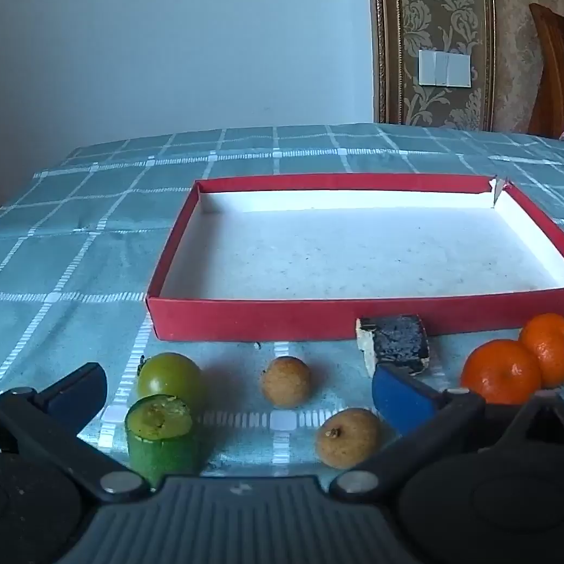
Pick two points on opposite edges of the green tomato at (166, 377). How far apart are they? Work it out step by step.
Real span: about 3.2 cm
Endpoints: (139, 372), (203, 385)
Apparent span = sqrt((203 - 139)^2 + (385 - 372)^2) = 65 px
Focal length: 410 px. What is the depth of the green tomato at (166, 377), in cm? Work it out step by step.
Depth = focal length * real span / apparent span = 410 * 3.2 / 65 = 20.2 cm
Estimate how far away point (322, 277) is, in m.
0.29
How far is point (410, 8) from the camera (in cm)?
73.3
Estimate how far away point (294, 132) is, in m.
0.64
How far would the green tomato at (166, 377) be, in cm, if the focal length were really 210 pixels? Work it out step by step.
Depth = focal length * real span / apparent span = 210 * 3.2 / 65 = 10.3 cm
